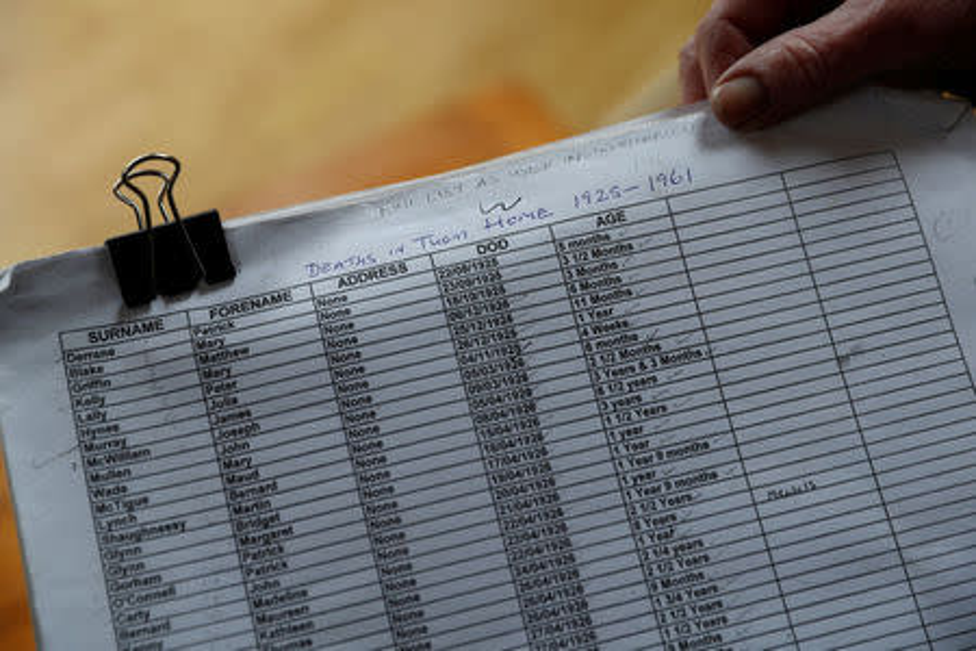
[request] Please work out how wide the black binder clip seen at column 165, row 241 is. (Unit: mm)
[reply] 31
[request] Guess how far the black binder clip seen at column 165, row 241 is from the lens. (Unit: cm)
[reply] 34.5
